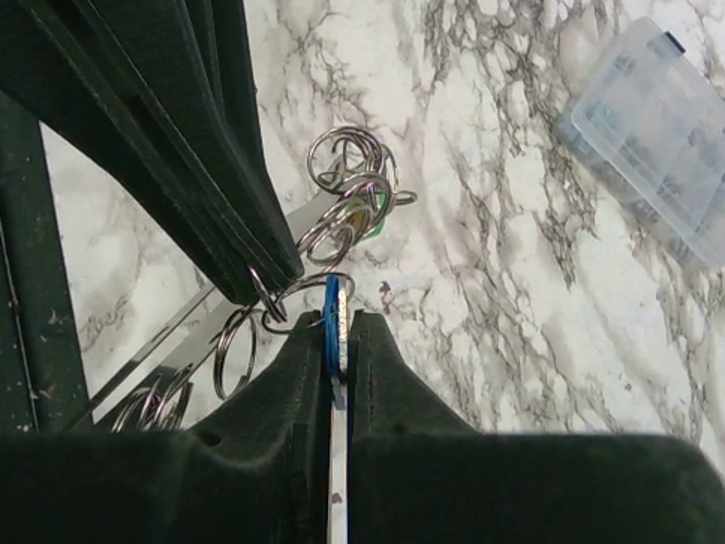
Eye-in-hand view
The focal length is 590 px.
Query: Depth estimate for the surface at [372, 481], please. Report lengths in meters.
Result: around 0.042 meters
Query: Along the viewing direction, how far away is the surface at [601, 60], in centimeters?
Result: around 53.7 centimeters
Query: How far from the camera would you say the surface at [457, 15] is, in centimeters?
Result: around 48.3 centimeters
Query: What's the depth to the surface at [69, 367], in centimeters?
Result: around 36.6 centimeters
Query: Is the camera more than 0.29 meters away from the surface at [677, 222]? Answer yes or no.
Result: yes
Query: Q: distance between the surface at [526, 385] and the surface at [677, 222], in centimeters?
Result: around 19.9 centimeters
